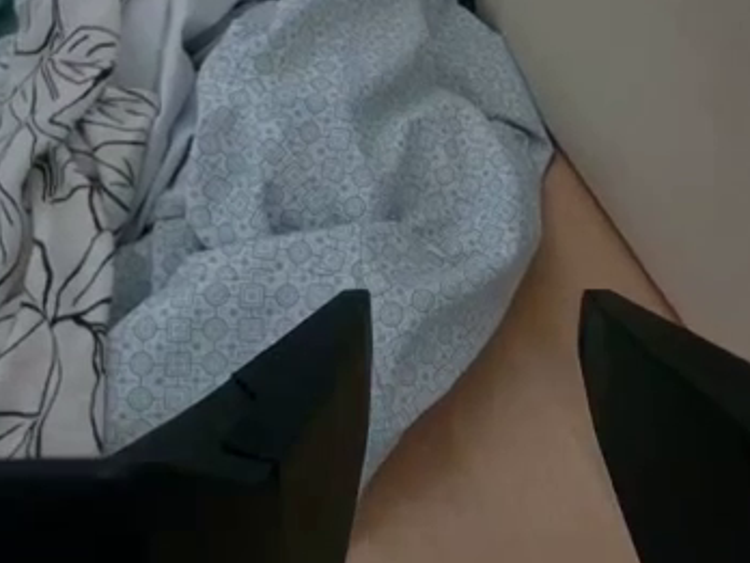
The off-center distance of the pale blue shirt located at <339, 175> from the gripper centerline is 3.4 cm to the left.
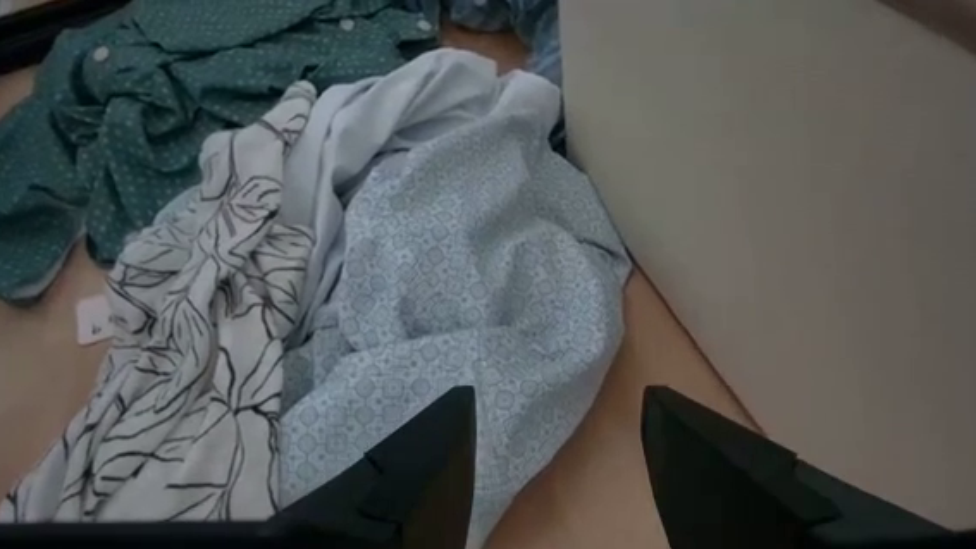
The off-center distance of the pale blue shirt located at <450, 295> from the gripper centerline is 3.4 cm to the left.
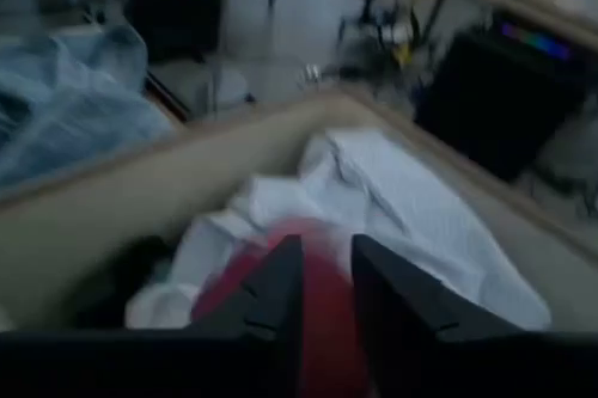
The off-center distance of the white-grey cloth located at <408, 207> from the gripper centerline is 7.0 cm to the right.
